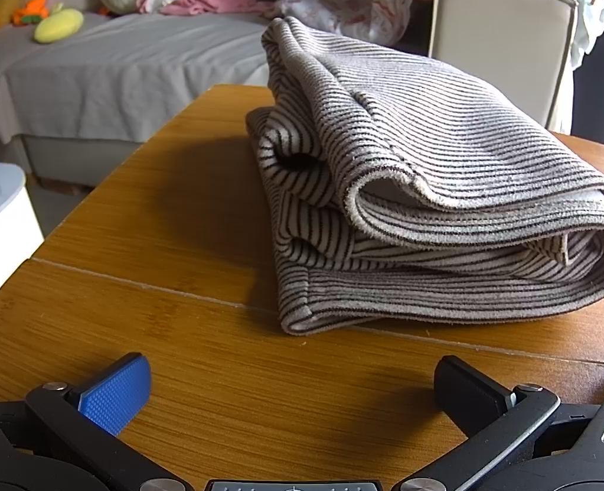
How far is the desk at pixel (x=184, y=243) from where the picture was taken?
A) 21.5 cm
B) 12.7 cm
A)
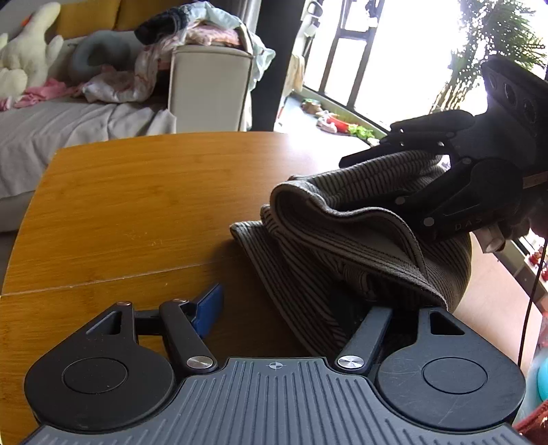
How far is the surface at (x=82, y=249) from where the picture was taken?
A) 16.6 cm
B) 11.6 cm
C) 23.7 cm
A)
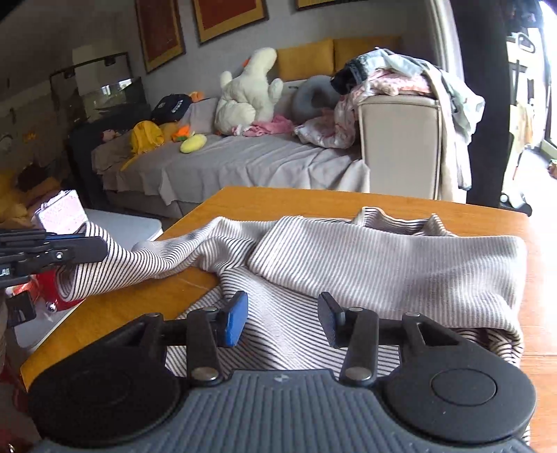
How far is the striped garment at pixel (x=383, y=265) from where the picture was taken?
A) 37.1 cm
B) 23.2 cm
B)
